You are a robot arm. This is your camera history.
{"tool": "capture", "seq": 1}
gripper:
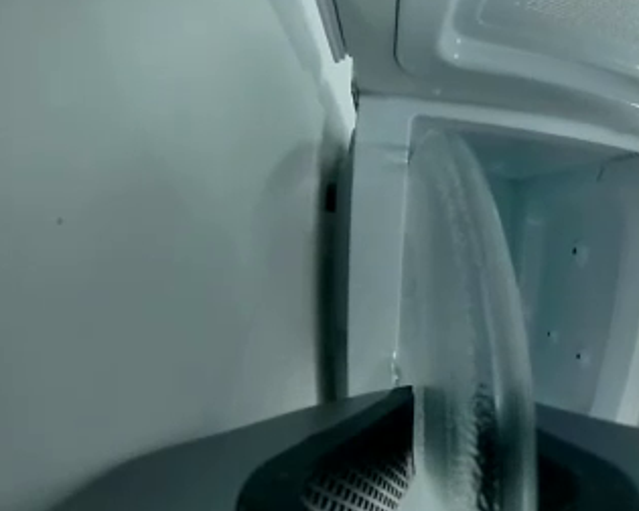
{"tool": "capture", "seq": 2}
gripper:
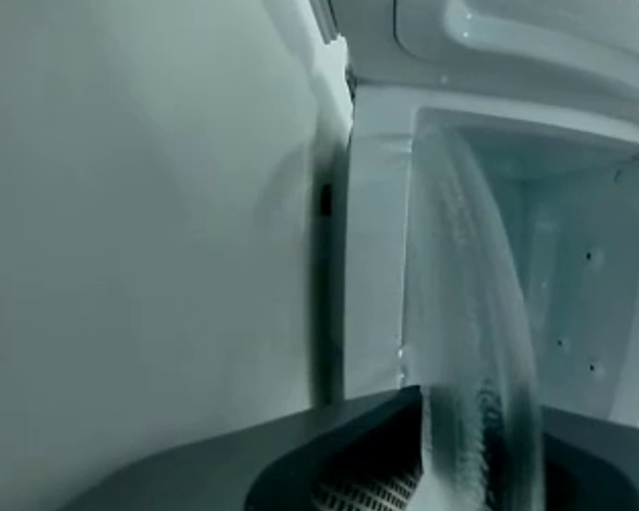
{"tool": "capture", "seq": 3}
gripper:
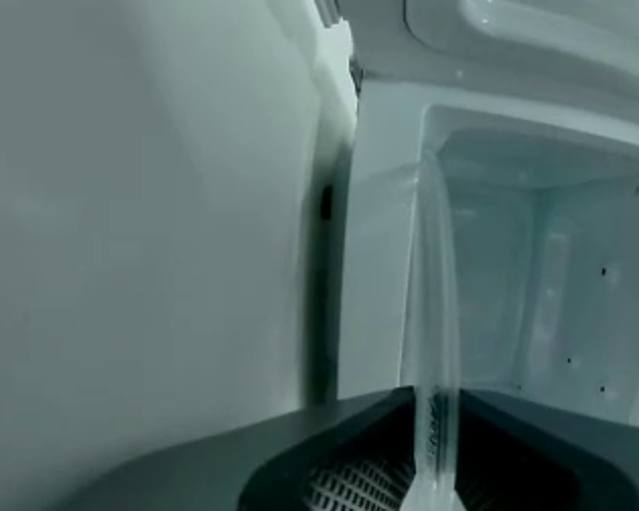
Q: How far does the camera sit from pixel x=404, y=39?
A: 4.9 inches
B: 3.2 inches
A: B
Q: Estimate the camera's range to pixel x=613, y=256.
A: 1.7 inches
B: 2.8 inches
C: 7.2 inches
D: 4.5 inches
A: C
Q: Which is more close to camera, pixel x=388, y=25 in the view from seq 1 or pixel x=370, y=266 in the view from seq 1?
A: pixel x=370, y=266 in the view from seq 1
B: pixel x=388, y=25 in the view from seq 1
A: B
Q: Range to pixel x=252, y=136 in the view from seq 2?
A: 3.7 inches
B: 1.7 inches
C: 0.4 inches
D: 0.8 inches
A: A
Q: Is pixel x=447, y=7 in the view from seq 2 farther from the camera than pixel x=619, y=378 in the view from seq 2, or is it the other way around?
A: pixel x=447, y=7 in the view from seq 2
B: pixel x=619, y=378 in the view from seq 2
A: B
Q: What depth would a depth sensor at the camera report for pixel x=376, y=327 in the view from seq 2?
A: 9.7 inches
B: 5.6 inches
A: B
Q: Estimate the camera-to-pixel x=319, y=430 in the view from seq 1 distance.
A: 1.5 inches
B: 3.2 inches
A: B
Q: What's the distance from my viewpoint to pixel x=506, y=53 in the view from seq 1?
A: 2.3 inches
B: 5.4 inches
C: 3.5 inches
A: C
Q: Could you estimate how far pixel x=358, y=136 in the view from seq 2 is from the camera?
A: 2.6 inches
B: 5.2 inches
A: B
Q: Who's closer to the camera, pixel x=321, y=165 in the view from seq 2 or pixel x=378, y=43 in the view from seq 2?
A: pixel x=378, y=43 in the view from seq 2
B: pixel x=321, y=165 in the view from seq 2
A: A
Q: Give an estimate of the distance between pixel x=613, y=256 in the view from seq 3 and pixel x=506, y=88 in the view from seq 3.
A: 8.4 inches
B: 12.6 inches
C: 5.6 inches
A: A
